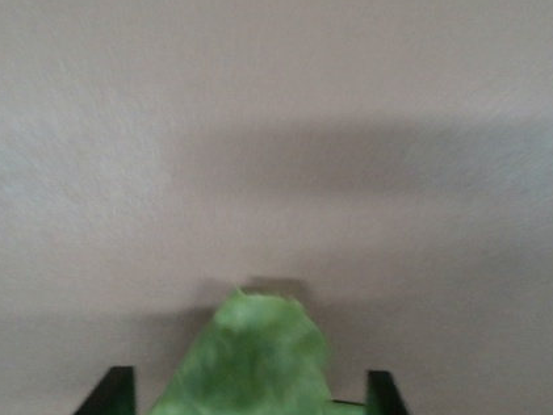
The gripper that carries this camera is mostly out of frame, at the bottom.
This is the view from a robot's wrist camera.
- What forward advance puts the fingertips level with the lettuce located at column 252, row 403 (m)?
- 0.016 metres
